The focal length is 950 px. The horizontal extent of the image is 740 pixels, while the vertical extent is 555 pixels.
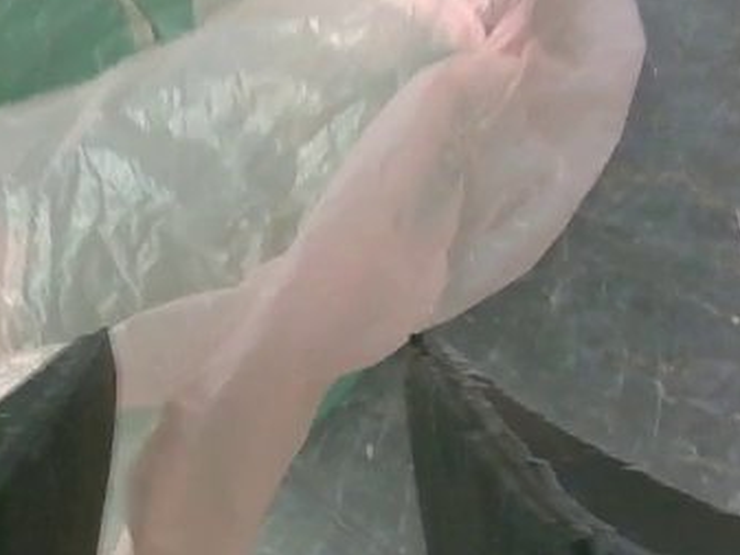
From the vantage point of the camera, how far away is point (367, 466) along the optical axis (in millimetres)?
430

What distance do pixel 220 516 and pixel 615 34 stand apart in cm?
13.3

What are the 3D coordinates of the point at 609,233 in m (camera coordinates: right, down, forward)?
(0.107, -0.020, 0.446)

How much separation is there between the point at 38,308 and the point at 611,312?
312 mm

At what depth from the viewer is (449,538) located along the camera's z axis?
0.114m

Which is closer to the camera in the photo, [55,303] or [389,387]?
[55,303]

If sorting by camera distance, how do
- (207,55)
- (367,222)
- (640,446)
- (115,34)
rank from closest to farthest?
(367,222)
(207,55)
(115,34)
(640,446)

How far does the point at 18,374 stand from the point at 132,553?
3.9 centimetres

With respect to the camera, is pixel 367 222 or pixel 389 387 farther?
pixel 389 387

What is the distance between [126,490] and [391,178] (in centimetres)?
7.0

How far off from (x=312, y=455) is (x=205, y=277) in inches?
10.54

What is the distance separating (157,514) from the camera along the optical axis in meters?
0.156

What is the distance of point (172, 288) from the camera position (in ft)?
0.583

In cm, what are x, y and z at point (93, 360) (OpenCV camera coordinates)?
(-3.8, 1.1, 12.6)

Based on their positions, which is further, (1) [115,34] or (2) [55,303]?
(1) [115,34]

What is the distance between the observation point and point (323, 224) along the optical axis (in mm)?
156

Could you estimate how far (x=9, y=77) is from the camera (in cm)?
33.0

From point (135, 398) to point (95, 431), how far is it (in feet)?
0.120

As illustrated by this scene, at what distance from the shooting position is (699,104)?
0.457 m

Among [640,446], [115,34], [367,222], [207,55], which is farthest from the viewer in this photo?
[640,446]

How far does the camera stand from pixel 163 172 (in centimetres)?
17.8

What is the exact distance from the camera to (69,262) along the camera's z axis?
0.178m

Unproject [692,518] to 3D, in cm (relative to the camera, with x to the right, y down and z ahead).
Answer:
(2.6, 2.0, 8.1)
